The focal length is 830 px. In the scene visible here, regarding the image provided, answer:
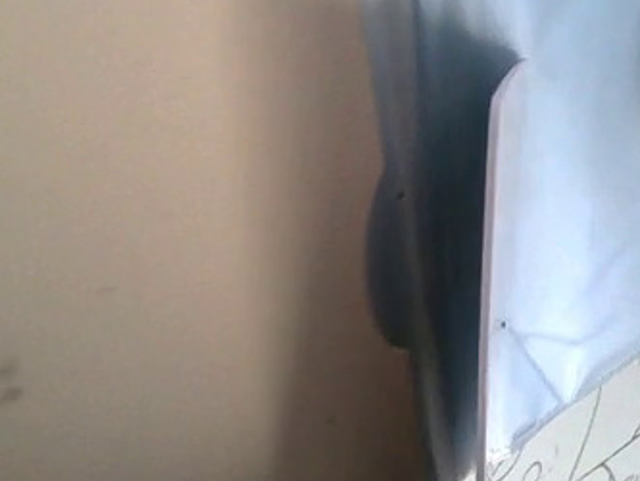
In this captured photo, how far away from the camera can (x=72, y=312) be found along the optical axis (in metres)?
0.085

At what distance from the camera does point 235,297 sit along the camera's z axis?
9.6 centimetres

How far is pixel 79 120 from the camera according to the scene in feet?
0.264

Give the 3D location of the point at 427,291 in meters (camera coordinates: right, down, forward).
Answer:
(0.016, 0.007, 0.117)

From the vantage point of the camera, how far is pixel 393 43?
0.331 ft

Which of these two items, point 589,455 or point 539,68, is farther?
point 589,455

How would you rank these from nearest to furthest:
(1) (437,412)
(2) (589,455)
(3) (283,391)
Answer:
(3) (283,391)
(1) (437,412)
(2) (589,455)

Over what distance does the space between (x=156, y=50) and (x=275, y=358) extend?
0.039 metres

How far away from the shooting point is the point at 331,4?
94 millimetres

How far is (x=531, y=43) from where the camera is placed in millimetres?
111

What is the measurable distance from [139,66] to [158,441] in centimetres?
4.1

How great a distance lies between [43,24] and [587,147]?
0.080m

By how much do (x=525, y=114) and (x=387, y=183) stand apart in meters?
0.023

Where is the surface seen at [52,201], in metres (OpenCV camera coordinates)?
(-0.024, -0.004, 0.081)

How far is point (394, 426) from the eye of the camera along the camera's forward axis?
0.121 meters

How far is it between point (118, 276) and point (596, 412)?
0.120 meters

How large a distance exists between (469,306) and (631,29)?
0.049 m

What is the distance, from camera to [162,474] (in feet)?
0.317

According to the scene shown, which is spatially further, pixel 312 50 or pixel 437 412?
pixel 437 412

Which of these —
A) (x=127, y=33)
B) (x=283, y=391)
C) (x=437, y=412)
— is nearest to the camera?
(x=127, y=33)

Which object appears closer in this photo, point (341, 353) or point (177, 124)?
point (177, 124)

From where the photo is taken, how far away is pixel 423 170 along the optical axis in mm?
110

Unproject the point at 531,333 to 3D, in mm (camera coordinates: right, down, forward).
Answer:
(33, 15, 128)
